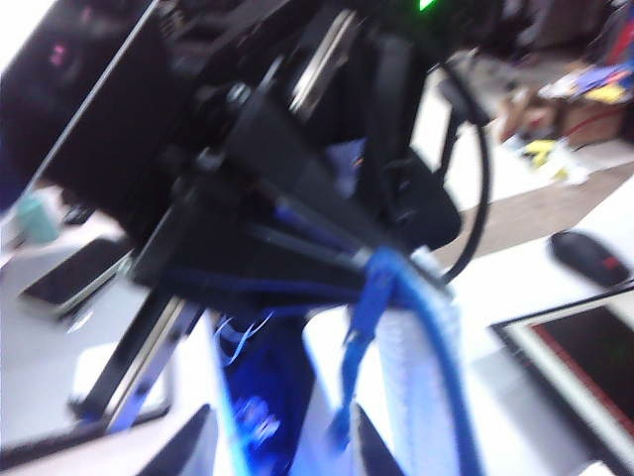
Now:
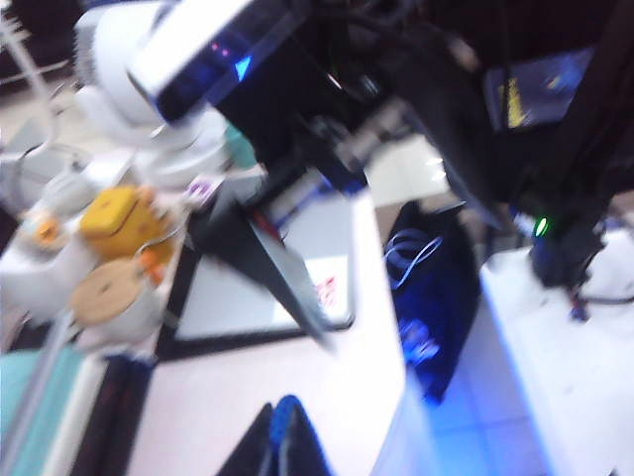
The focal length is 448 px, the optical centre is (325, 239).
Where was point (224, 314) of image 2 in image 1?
[1, 422]
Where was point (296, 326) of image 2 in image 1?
[95, 427]
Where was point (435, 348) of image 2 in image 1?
[276, 424]
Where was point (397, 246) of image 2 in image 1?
[230, 320]
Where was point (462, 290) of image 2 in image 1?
[298, 358]
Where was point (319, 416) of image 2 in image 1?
out of view
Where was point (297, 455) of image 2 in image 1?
on the gripper
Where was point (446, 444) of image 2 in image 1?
out of view
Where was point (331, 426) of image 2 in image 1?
out of view
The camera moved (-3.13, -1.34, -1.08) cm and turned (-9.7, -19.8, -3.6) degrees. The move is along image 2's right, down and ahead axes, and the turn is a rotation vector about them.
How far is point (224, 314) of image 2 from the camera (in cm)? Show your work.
Same point in image 1: (1, 422)
Lens distortion: small
With the camera's turn undone = (1, 422) rotated by (9.7, 19.8, 3.6) degrees = (198, 305)
Disparity in x = 198 - 224 = -26 px
Pixels from centre = 198 - 325 = -127 px
Depth = (focal length × move right - pixels from centre × move ahead) / disparity = (448 × (-3.13) - (-127) × (-1.08)) / (-26) = (-1402.24 - 137.16) / (-26) = -1539.4 / (-26) = 59.2 cm
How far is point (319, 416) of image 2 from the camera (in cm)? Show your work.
Same point in image 1: out of view, so can't triangulate
Depth by eye ≈ 49.1 cm
